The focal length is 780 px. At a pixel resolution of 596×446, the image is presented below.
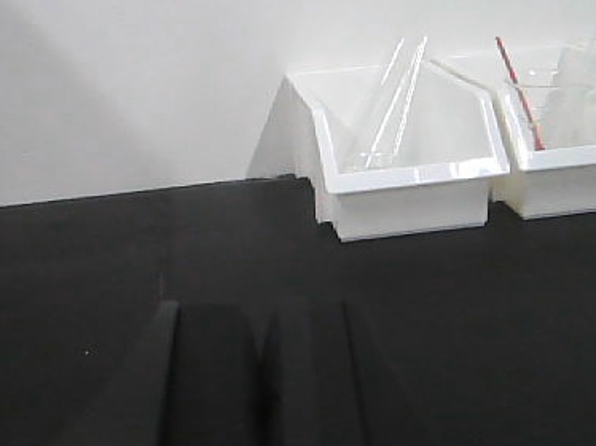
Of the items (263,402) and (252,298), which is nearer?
(263,402)

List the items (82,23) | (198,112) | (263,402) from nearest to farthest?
(263,402), (82,23), (198,112)

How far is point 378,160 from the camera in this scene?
0.82 meters

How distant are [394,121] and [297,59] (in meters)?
0.12

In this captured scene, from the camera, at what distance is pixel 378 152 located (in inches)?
32.52

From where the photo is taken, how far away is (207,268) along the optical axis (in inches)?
25.50

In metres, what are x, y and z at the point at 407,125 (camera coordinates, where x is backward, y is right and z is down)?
(-0.828, 0.115, -0.103)

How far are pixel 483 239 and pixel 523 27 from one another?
1.012 feet

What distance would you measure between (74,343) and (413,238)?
0.29 metres

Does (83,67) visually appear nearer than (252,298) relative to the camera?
No

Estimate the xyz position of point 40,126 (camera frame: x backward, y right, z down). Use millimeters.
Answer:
(-815, -272, -101)

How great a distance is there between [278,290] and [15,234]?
0.979 ft

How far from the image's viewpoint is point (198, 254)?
0.68 meters

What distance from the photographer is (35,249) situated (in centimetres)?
71.2

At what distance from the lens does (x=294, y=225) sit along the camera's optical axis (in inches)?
28.55

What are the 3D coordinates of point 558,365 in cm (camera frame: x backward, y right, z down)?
(-48.6, 15.4, 8.4)

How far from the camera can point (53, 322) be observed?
1.903ft

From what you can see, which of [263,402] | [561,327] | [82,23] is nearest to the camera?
[263,402]

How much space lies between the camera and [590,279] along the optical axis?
0.59 metres

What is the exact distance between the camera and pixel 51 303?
1.997 ft

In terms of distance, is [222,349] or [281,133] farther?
[281,133]

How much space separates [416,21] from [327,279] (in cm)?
35.4

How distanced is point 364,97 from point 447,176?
22.2 cm
